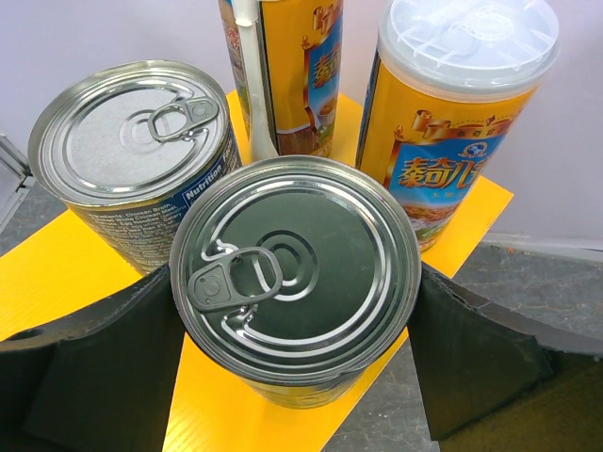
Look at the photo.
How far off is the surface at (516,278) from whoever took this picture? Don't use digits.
six hundred one millimetres
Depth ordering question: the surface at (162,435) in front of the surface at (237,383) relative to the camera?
yes
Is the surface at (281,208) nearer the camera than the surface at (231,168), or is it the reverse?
the surface at (281,208)
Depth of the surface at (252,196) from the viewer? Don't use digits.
one hundred twenty-nine millimetres
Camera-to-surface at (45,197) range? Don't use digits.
seven hundred seven millimetres
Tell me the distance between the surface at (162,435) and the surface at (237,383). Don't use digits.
ninety-eight millimetres
